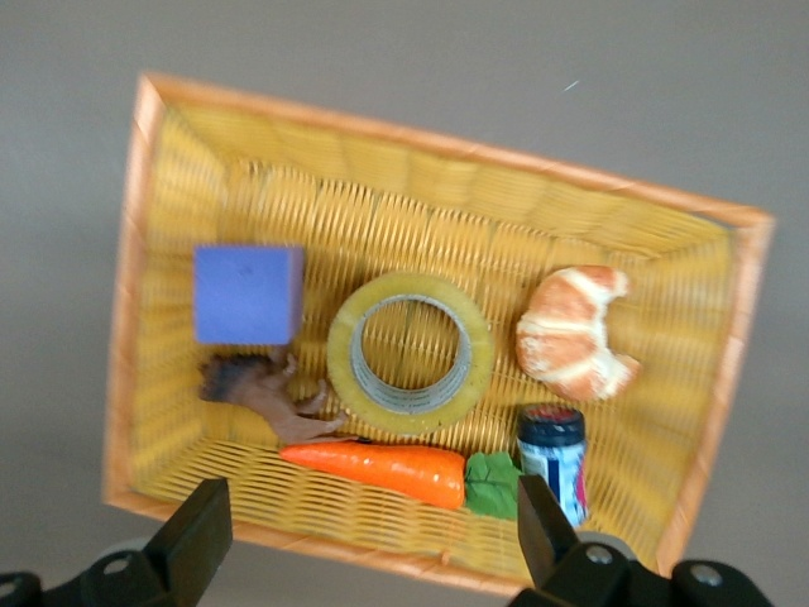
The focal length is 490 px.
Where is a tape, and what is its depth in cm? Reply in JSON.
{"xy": [395, 410], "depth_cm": 33.1}
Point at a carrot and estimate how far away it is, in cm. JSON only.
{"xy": [425, 473], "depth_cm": 35.3}
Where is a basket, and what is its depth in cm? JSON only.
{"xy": [231, 167], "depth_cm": 34.7}
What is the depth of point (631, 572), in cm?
10.0
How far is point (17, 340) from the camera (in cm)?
38.1
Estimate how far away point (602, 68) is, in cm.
35.1
